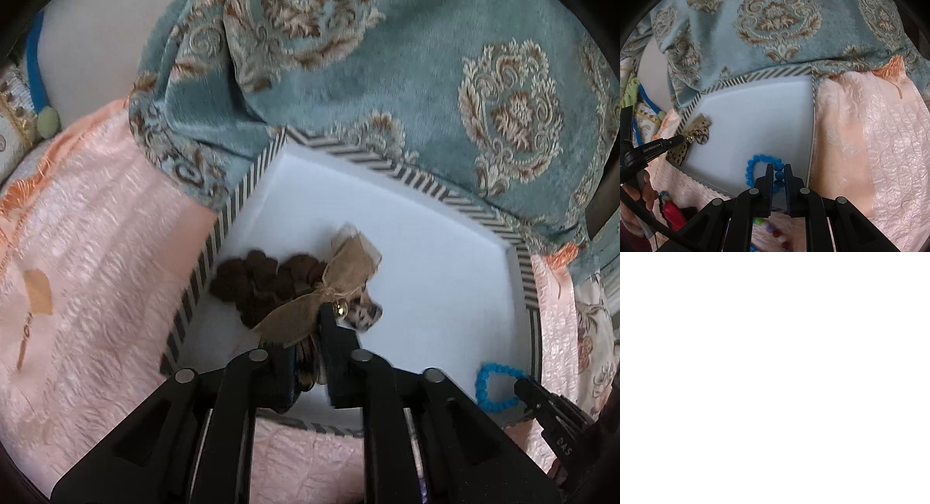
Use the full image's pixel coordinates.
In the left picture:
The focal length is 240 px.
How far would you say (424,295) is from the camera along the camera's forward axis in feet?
0.618

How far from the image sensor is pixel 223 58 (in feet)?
0.555

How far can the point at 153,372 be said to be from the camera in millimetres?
119

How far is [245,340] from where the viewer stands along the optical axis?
0.460 ft

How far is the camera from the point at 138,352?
0.121 m

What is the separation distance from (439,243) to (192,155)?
26.5 cm

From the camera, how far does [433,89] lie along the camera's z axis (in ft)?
0.617

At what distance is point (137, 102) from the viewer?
0.173m

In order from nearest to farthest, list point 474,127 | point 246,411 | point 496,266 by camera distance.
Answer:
point 246,411
point 474,127
point 496,266

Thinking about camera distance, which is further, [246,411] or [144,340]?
[144,340]

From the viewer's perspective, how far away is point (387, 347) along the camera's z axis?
16.0 cm

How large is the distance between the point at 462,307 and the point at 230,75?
332mm

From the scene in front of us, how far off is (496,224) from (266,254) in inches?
10.43

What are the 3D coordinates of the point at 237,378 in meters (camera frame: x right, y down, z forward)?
(-0.022, 0.039, 0.065)

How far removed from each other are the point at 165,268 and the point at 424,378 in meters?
0.175

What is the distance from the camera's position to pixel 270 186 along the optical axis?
8.12 inches

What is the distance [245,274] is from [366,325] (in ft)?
0.289

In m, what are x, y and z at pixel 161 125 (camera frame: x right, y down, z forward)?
(-0.153, -0.137, 0.192)

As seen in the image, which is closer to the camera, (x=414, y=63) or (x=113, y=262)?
(x=113, y=262)

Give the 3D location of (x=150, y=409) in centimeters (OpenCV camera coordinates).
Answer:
(-4.6, 4.6, 4.8)

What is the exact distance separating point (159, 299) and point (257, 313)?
0.246 ft

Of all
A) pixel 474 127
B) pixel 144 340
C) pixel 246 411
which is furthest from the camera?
pixel 474 127

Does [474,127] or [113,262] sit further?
[474,127]
